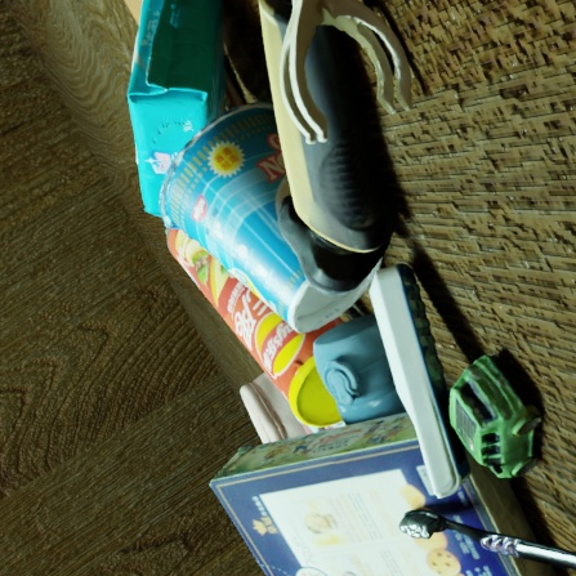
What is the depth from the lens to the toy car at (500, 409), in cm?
61.0
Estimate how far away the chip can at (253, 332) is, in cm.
88.7
